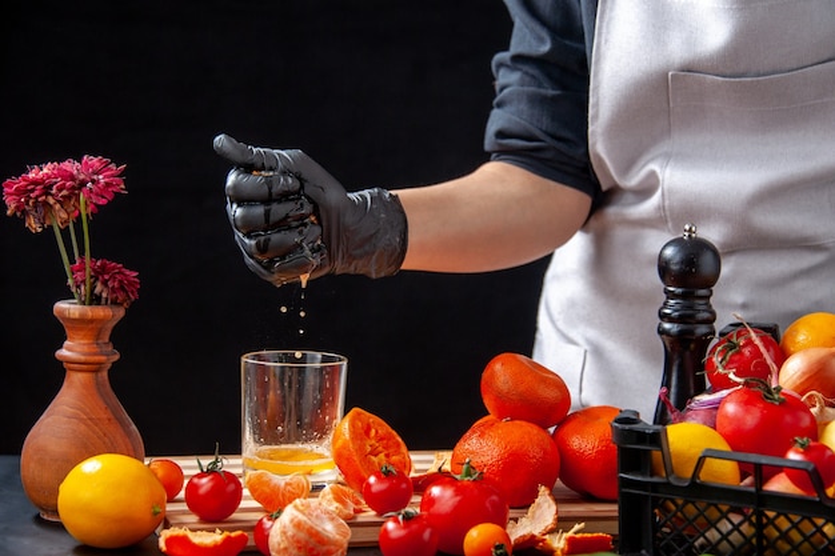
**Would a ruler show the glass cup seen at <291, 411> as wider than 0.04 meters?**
yes

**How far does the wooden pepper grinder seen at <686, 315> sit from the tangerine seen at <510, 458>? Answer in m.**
0.17 meters

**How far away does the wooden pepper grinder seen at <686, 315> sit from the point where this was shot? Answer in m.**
1.32 meters

